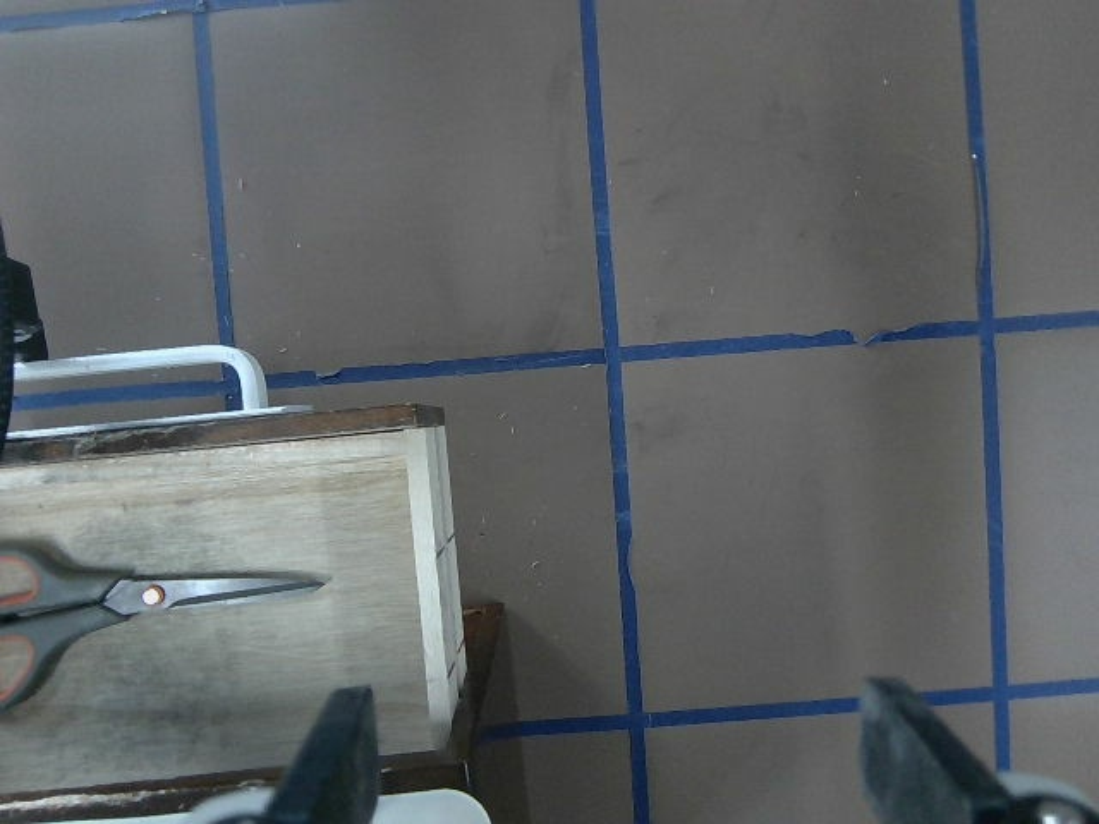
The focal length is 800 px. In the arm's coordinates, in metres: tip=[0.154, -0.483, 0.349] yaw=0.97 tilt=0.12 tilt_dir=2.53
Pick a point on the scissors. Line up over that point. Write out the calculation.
Scissors: at (55, 601)
Spot straight below the gripper: (577, 510)
Offset right in the image ≈ -0.236 m
Offset up in the image ≈ -0.020 m
Image right, in the arm's axes = (cos(yaw), sin(yaw)) = (cos(0.97), sin(0.97)) = (0.565, 0.825)
Image up, in the arm's axes = (-sin(yaw), cos(yaw)) = (-0.825, 0.565)
Move = offset right * image right + offset up * image up = -0.236 * (0.565, 0.825) + (-0.020) * (-0.825, 0.565) = (-0.117, -0.206) m
Target = tip + move = (0.154, -0.483) + (-0.117, -0.206) = (0.037, -0.689) m
Length of the move = sqrt((-0.117)^2 + (-0.206)^2) = 0.237 m
Already lined up (within 0.02 m)? 0.237 >= 0.02, so no
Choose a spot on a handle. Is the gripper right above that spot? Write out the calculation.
Handle: at (36, 642)
Spot straight below the gripper: (577, 510)
Offset right in the image ≈ -0.243 m
Offset up in the image ≈ -0.037 m
Image right, in the arm's axes = (cos(yaw), sin(yaw)) = (cos(0.97), sin(0.97)) = (0.565, 0.825)
Image up, in the arm's axes = (-sin(yaw), cos(yaw)) = (-0.825, 0.565)
Move = offset right * image right + offset up * image up = -0.243 * (0.565, 0.825) + (-0.037) * (-0.825, 0.565) = (-0.107, -0.221) m
Target = tip + move = (0.154, -0.483) + (-0.107, -0.221) = (0.047, -0.704) m
Length of the move = sqrt((-0.107)^2 + (-0.221)^2) = 0.246 m
Lined up (within 0.02 m)? 0.246 >= 0.02, so no
